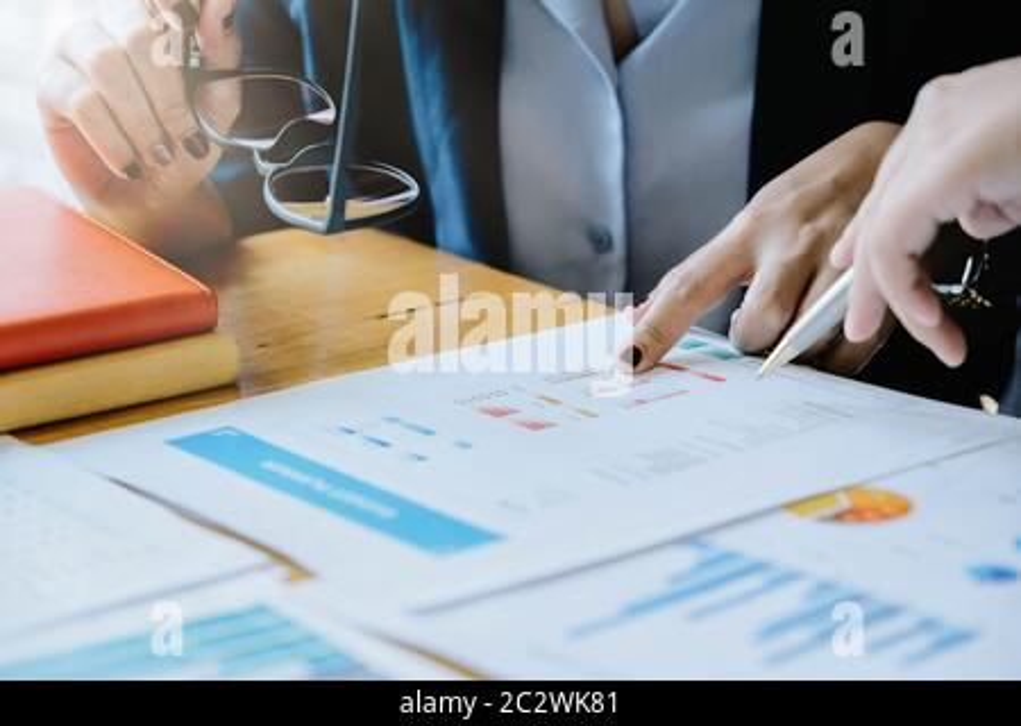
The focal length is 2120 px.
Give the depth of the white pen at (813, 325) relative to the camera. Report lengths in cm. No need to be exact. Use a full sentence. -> In this image, the depth of the white pen at (813, 325) is roughly 96 cm.
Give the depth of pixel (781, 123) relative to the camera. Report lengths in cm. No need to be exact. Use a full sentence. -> In this image, the depth of pixel (781, 123) is roughly 117 cm.
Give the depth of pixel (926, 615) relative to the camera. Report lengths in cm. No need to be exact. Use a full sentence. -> In this image, the depth of pixel (926, 615) is roughly 75 cm.
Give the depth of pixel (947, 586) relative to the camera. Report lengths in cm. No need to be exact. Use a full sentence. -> In this image, the depth of pixel (947, 586) is roughly 76 cm.
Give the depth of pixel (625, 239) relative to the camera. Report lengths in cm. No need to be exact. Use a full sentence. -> In this image, the depth of pixel (625, 239) is roughly 123 cm.
